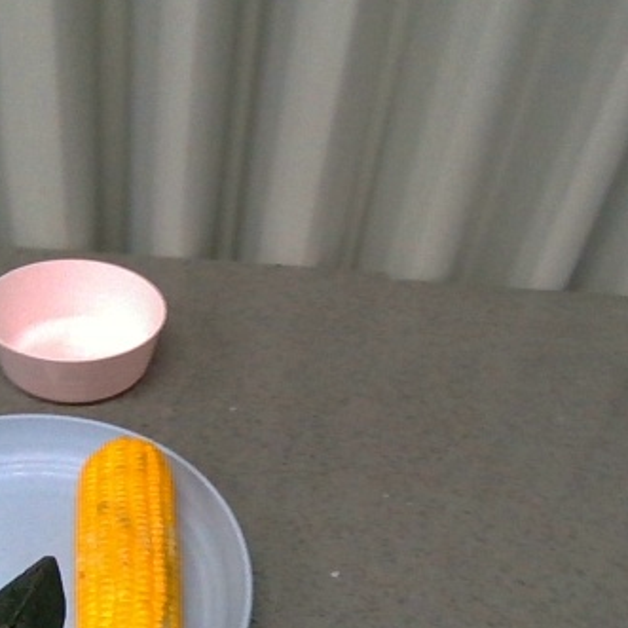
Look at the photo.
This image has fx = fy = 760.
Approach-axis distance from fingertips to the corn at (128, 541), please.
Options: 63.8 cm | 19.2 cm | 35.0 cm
19.2 cm
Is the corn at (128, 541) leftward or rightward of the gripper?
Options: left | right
left
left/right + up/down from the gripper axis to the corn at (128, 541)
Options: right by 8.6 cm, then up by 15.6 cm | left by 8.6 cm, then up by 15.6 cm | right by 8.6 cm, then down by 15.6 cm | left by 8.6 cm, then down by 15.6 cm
left by 8.6 cm, then down by 15.6 cm
